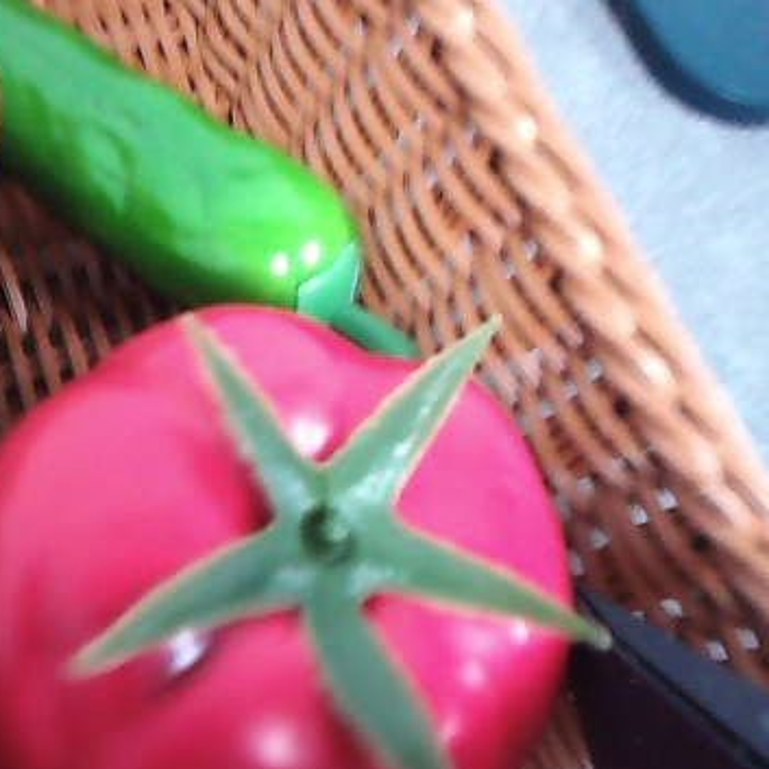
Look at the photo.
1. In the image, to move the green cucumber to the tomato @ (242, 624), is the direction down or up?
down
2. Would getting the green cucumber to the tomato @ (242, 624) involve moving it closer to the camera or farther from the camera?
closer
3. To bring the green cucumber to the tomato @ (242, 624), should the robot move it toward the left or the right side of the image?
right
